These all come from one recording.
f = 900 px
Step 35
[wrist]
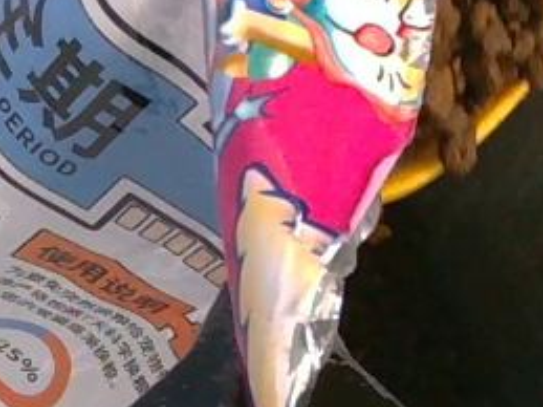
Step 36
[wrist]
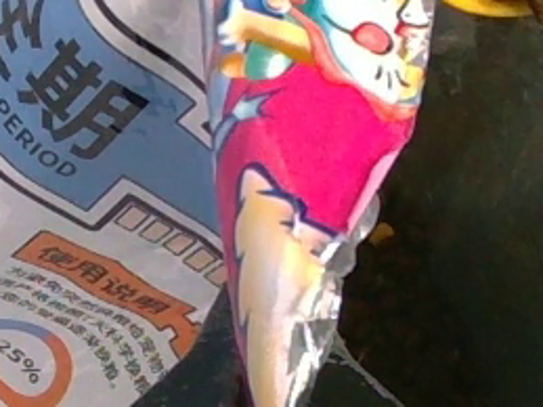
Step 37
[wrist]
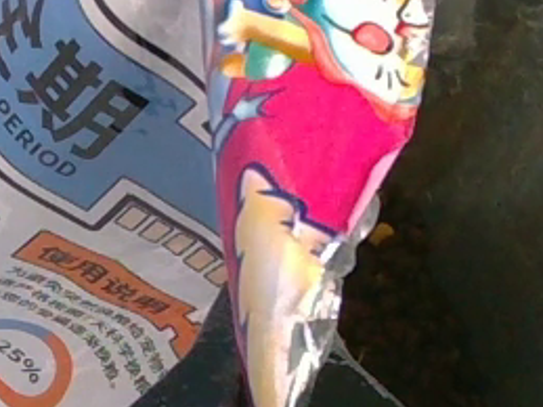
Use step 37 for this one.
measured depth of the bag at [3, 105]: 14.3 cm
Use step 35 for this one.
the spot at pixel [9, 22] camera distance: 14.1 cm
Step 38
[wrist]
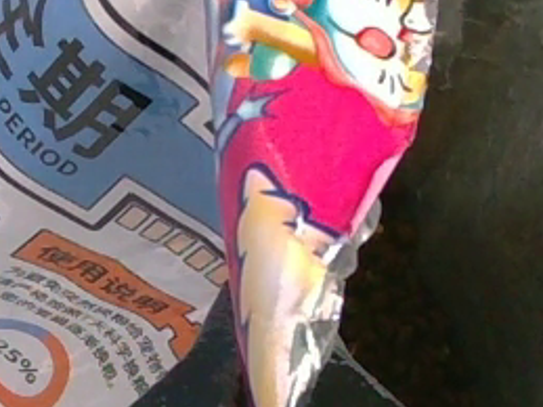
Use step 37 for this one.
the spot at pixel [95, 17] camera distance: 12.8 cm
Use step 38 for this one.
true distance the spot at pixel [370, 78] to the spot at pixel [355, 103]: 0.4 cm
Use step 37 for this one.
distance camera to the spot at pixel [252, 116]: 9.8 cm
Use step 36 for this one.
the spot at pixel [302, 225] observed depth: 10.0 cm
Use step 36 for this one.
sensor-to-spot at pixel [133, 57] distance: 12.9 cm
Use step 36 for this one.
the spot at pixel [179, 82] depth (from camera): 12.8 cm
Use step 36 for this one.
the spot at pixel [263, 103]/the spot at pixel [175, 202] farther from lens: The spot at pixel [175, 202]
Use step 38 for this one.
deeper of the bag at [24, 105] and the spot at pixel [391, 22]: The bag at [24, 105]
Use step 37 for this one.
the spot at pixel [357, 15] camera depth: 10.5 cm
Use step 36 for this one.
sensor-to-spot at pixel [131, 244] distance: 15.0 cm
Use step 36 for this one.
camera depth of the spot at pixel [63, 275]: 15.9 cm
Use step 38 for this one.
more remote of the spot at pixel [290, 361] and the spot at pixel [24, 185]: The spot at pixel [24, 185]
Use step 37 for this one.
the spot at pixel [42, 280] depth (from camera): 16.4 cm
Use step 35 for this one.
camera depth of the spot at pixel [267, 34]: 10.6 cm
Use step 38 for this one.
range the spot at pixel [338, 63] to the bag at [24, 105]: 6.3 cm
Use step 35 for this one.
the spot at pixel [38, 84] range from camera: 14.0 cm
